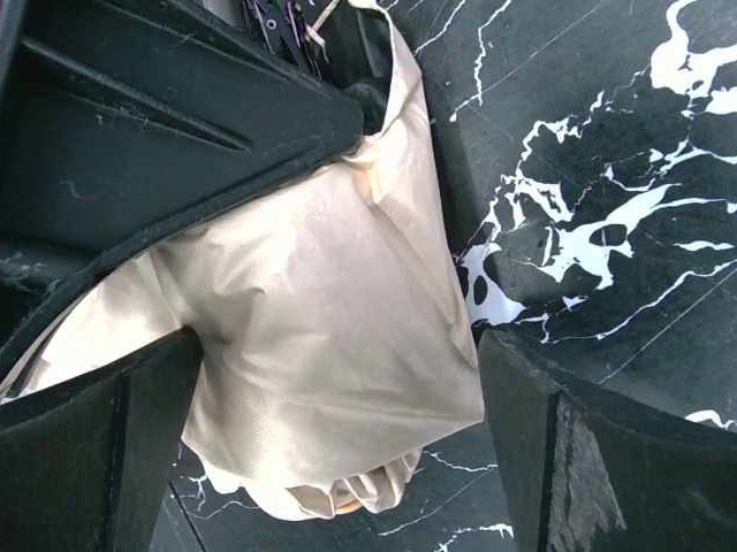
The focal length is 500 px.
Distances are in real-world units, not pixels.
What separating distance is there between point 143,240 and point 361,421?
7.4cm

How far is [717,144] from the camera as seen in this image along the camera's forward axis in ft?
0.406

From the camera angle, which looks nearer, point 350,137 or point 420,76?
point 350,137

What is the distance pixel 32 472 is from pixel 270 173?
0.078 meters

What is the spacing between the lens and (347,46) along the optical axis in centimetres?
16.2

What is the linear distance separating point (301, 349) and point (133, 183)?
0.187 feet

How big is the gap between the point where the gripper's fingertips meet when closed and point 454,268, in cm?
4.2

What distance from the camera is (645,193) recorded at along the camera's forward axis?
0.442ft

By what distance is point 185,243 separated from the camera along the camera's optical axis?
136 millimetres

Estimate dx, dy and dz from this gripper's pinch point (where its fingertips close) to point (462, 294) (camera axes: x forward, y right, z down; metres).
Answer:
(0.007, 0.039, -0.013)

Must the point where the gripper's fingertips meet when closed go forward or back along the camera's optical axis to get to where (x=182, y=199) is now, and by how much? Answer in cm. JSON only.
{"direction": "back", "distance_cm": 3.8}

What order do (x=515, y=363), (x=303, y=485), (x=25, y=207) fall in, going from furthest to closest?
(x=303, y=485) → (x=515, y=363) → (x=25, y=207)

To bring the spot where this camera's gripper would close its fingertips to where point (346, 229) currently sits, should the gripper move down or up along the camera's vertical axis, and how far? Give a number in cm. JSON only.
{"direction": "up", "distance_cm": 3.2}

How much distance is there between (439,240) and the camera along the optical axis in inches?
5.84

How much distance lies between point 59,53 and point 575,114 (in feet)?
0.405

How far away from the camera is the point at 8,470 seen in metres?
0.068

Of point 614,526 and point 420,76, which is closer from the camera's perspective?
point 614,526

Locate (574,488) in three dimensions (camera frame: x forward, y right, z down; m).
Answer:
(0.086, 0.036, 0.037)

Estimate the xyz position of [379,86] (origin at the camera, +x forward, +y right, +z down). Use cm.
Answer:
(14.5, 0.3, -5.5)

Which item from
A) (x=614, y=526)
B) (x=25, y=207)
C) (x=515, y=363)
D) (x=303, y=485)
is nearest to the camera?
(x=614, y=526)

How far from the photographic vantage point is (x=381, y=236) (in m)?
0.139

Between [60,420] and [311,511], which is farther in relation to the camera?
[311,511]

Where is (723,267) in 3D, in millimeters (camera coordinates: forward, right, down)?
(130, 92, -2)

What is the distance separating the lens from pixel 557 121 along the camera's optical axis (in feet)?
0.462

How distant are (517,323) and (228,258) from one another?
3.66 inches

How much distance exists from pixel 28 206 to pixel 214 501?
23.9 cm

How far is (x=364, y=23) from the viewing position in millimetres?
155
